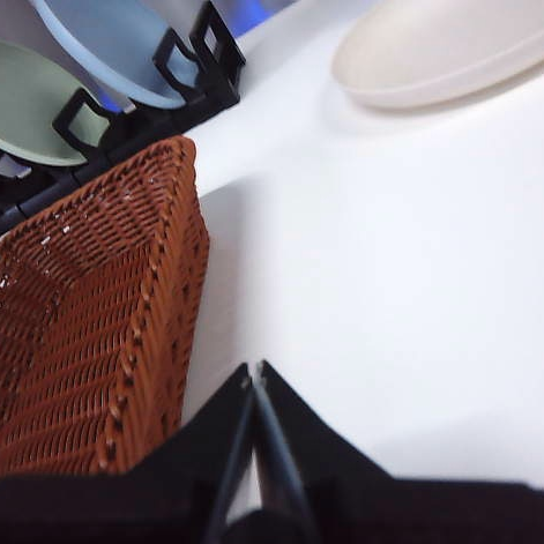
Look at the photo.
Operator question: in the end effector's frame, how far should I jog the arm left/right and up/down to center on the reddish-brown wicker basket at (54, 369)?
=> 13.6 cm to the left / 11.5 cm down.
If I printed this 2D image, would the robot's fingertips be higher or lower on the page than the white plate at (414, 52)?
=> Lower.
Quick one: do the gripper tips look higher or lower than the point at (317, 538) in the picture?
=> Higher.
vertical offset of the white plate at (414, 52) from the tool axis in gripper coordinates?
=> 8.7 cm up.
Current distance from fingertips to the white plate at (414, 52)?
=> 35.6 cm.
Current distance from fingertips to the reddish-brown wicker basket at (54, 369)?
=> 26.3 cm.
